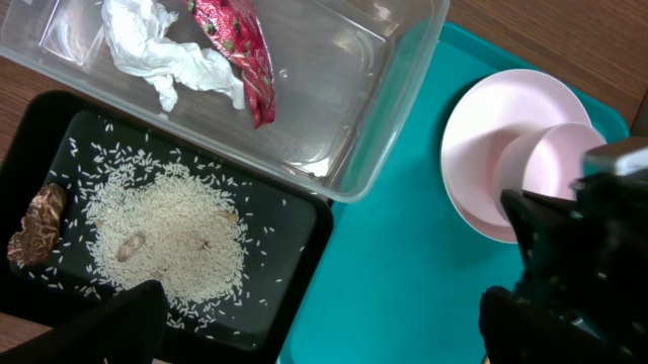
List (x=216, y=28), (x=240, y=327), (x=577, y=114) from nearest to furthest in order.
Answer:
(x=216, y=28), (x=240, y=327), (x=577, y=114)

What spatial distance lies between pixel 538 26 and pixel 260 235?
38.8cm

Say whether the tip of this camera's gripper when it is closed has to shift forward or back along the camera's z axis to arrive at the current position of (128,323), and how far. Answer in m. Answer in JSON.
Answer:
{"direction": "back", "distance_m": 0.018}

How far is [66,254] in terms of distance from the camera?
0.305m

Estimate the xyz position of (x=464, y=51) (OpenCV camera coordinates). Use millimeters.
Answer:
(150, -143, 354)

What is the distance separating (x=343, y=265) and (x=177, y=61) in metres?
0.250

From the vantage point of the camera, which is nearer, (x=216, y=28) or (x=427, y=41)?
(x=427, y=41)

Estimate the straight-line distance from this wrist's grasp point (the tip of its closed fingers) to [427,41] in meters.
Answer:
0.218

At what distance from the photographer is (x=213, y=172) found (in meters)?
0.320

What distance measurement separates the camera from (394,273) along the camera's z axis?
14.05 inches

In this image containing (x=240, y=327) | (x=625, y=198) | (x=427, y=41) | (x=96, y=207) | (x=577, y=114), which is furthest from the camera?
(x=577, y=114)

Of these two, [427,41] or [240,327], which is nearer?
[427,41]

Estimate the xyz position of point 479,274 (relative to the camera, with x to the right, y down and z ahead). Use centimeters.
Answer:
(17.5, 10.4, 37.3)

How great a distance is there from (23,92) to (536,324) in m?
0.409

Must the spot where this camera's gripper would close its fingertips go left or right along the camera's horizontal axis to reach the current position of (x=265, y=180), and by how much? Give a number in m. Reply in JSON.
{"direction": "left", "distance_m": 0.059}

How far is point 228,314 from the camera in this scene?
1.086 feet

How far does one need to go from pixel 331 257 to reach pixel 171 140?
0.644 feet

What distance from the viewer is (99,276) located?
30.9 cm

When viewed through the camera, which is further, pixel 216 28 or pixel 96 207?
pixel 96 207

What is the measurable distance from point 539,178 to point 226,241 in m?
0.346

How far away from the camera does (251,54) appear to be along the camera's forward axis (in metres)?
0.282

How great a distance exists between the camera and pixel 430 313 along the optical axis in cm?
36.6

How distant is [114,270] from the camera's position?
1.017 feet

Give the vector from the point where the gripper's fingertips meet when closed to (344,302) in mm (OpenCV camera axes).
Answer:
(21, 94, 254)

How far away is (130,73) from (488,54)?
35.3 centimetres

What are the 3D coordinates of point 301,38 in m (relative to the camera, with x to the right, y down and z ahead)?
(-0.025, -0.145, 0.329)

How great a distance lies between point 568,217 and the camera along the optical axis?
22.9 cm
